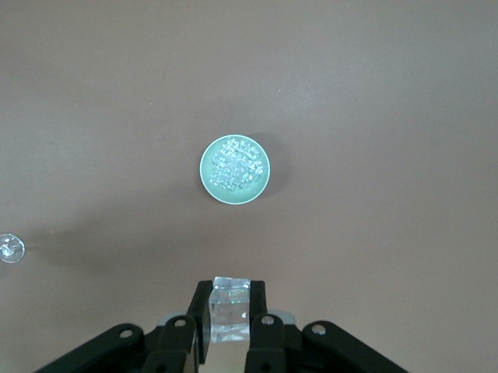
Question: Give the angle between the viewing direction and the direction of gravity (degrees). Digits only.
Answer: 10

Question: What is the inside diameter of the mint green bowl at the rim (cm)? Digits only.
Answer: 12

